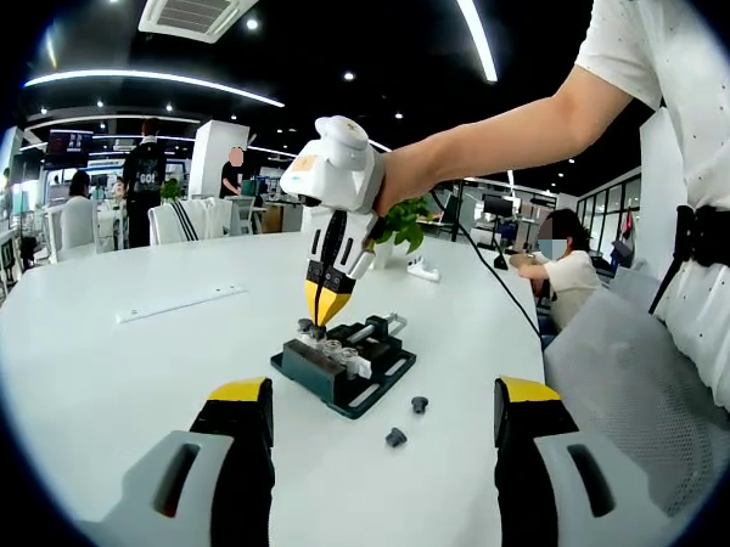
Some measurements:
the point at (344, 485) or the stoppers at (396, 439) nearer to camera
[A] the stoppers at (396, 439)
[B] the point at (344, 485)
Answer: [B] the point at (344, 485)
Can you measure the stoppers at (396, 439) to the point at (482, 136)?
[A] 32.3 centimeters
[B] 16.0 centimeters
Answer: [A] 32.3 centimeters
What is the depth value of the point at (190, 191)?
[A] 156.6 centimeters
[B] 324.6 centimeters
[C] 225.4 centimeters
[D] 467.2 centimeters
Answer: [D] 467.2 centimeters
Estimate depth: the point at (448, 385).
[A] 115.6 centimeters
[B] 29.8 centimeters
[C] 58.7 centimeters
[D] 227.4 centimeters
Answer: [B] 29.8 centimeters
